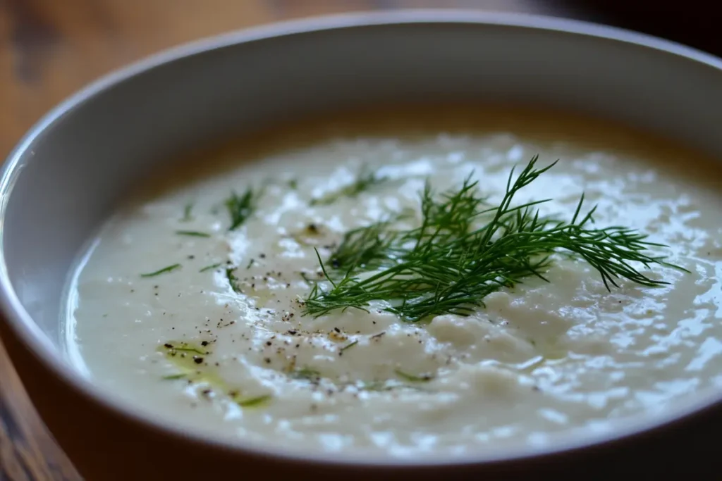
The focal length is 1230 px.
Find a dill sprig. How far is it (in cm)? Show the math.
Location: (472, 254)
Opposite edges: (312, 283), (665, 246)
Apparent size = sqrt((665 - 312)^2 + (283 - 246)^2) = 355 px
Physical size ≈ 6.8 cm
Depth = focal length * physical size / apparent size = 1230 * 6.8 / 355 = 23.6 cm
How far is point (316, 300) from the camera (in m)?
0.233
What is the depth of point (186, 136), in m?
0.293
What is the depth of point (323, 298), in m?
0.234
